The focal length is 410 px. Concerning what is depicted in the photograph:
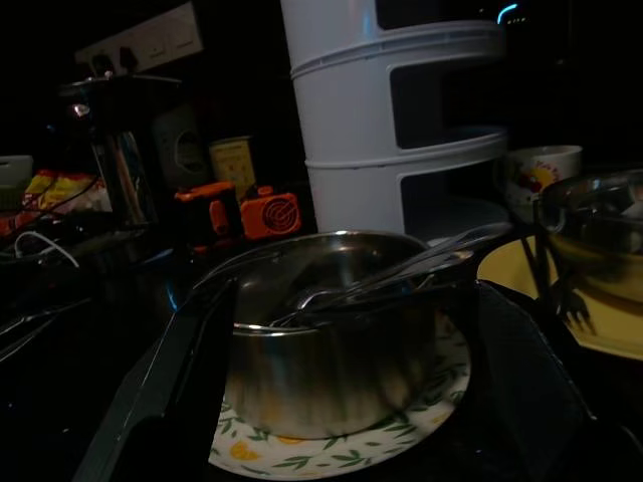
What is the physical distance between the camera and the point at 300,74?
0.43m

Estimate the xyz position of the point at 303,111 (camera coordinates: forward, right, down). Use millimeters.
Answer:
(450, -20, -132)

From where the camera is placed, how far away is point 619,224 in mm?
246

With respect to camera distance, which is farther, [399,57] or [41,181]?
[41,181]

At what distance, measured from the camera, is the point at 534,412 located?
0.08m

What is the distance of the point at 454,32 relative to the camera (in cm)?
36.1

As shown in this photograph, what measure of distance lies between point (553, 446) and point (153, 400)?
6.8 centimetres

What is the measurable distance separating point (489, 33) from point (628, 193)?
0.604ft

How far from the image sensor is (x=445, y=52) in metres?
0.36

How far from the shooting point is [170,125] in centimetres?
61.3

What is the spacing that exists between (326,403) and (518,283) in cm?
19.7

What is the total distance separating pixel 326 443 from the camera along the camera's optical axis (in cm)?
19.5

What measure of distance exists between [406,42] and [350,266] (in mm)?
208

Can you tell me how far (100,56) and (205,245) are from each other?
1.877 feet

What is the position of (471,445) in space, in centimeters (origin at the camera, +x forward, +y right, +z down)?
(18.8, 7.0, 10.0)

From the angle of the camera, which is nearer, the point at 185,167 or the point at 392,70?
the point at 392,70

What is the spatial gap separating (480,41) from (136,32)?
701mm

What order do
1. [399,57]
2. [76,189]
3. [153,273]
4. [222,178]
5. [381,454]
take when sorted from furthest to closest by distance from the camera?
[76,189]
[222,178]
[153,273]
[399,57]
[381,454]

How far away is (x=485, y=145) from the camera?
39.7 centimetres

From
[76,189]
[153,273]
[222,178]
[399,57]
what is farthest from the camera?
[76,189]

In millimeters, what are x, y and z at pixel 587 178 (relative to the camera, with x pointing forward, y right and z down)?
(337, 220, -44)

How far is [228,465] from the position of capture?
0.19 meters

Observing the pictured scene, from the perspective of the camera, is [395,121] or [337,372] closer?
[337,372]
